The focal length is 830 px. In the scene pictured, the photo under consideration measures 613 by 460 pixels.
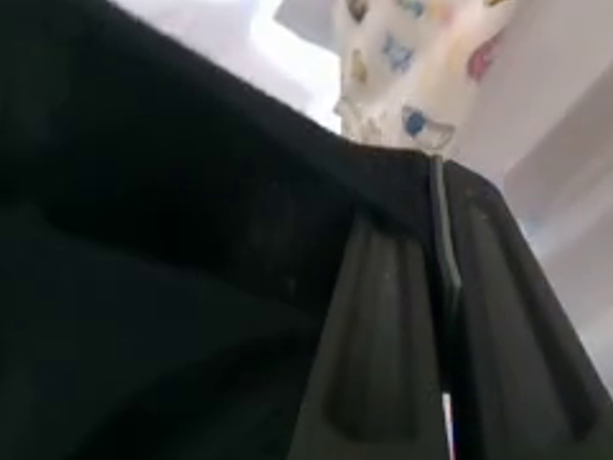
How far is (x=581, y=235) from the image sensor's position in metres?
1.258

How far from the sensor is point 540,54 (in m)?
1.159

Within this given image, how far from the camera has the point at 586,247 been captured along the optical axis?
126.0 centimetres

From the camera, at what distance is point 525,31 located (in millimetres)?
1149

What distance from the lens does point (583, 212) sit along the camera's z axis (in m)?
1.238

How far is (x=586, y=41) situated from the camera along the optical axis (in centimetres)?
109.9
